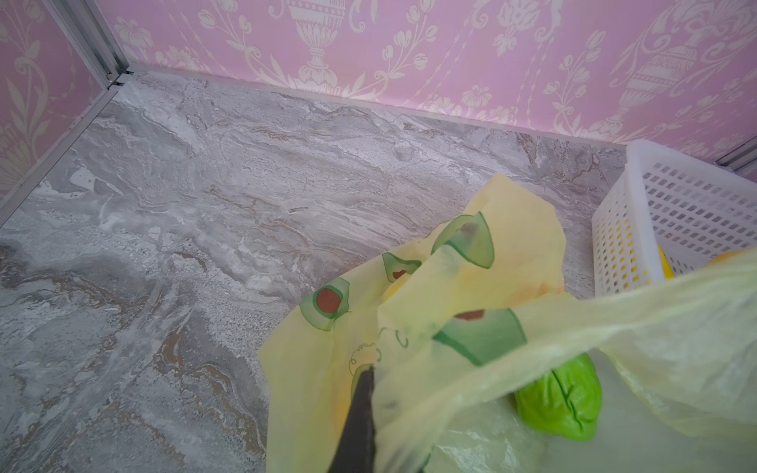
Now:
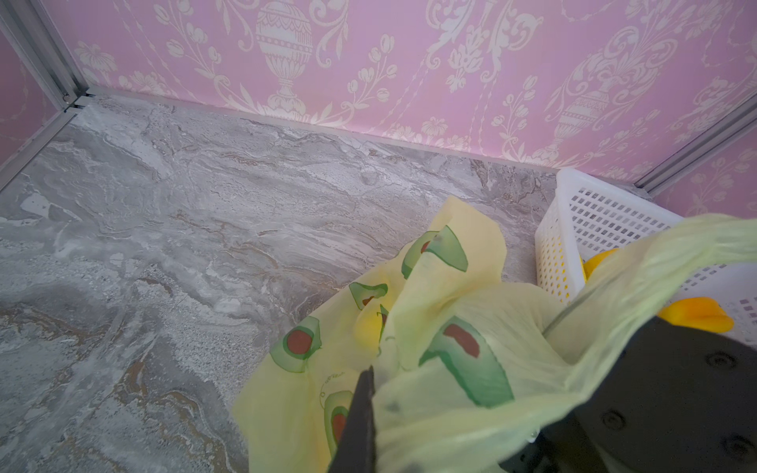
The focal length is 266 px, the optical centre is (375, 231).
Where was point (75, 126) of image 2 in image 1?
[116, 103]
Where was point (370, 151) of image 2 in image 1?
[405, 125]
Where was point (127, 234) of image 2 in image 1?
[163, 208]
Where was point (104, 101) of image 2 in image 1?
[142, 77]
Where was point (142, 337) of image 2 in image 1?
[178, 310]
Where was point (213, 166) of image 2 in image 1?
[244, 141]
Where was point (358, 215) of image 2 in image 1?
[391, 193]
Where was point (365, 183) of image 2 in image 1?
[399, 159]
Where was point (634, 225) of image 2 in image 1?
[724, 208]
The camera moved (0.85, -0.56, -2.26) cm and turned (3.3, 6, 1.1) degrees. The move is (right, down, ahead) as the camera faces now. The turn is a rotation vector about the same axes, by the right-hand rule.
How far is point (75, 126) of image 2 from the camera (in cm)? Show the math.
Match in image 1: (116, 103)
Lens distortion: small
Corrected for the turn = (116, 103) rotated by (-3.3, -6, -1.1) degrees = (61, 113)
Disparity in x = 61 - 75 = -14 px
Pixels from centre = 61 - 375 = -314 px
Depth = (focal length * move right - pixels from centre * move ahead) / disparity = (266 * 0.85 - (-314) * (-2.26)) / (-14) = (226.1 - 709.64) / (-14) = -483.54 / (-14) = 34.5 cm
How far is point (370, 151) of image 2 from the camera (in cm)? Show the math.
Match in image 1: (405, 125)
Lens distortion: small
Corrected for the turn = (405, 125) rotated by (-3.3, -6, -1.1) degrees = (375, 143)
Disparity in y = 143 - 151 = -8 px, too small to triangulate
Depth: about 47.2 cm
